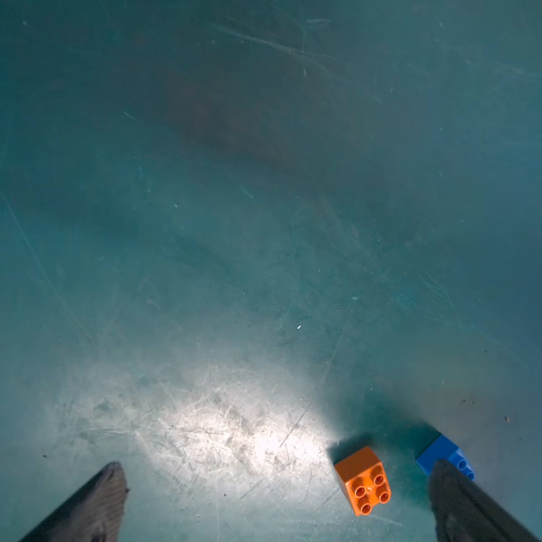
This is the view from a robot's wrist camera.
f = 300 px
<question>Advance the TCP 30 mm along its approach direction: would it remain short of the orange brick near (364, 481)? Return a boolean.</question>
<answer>True</answer>
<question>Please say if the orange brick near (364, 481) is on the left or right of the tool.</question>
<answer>Right</answer>
